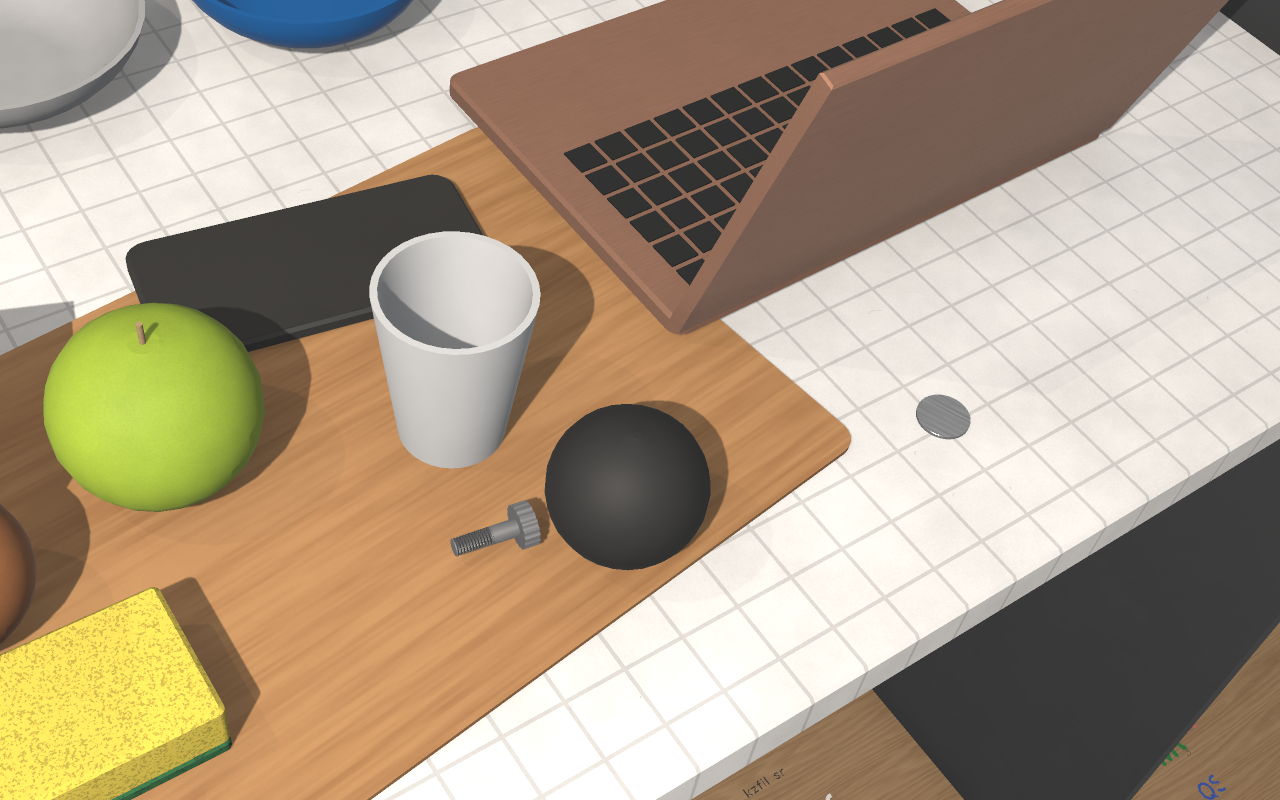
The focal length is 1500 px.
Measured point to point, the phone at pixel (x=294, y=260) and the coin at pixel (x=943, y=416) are 12.2 inches apart.
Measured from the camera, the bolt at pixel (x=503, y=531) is 24.0 inches away.
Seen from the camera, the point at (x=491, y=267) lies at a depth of 24.4 inches.
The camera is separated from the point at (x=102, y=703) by 20.6 inches.
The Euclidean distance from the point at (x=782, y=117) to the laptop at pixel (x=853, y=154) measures 7.5 inches.
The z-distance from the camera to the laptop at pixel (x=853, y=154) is 24.2 inches.
